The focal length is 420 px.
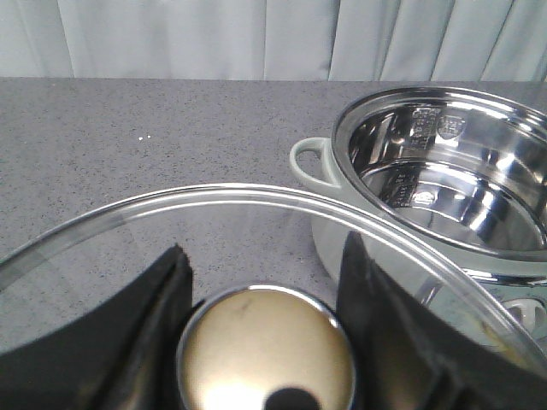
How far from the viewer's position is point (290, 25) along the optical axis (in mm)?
675

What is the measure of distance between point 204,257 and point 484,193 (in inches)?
11.93

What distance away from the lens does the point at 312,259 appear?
434 mm

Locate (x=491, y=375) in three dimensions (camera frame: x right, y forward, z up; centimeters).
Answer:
(3.5, 6.7, -3.0)

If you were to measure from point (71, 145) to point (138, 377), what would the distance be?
0.554 meters

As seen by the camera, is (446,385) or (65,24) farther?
(65,24)

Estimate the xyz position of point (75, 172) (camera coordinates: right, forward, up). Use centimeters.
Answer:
(-24.7, 52.5, 1.7)

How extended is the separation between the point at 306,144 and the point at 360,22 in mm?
390

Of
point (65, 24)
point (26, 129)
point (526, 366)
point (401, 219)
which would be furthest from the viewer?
point (65, 24)

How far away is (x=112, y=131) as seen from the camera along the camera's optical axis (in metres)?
0.595

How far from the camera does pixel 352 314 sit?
11.3 centimetres

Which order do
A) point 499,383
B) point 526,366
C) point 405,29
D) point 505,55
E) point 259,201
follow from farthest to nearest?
point 505,55, point 405,29, point 259,201, point 526,366, point 499,383

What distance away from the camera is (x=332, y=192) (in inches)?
13.35

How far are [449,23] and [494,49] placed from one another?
0.106 meters

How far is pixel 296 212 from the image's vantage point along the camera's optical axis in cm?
20.3

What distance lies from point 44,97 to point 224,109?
27.9 centimetres

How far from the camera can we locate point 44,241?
16.1 centimetres

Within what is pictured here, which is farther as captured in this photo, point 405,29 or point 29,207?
point 405,29

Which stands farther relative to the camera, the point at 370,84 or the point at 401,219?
the point at 370,84

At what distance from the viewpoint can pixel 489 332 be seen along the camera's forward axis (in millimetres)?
158

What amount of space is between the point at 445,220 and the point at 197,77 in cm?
47.6

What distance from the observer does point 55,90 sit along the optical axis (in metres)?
0.678

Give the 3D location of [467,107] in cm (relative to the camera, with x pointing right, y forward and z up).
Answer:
(20.2, 44.0, 8.2)
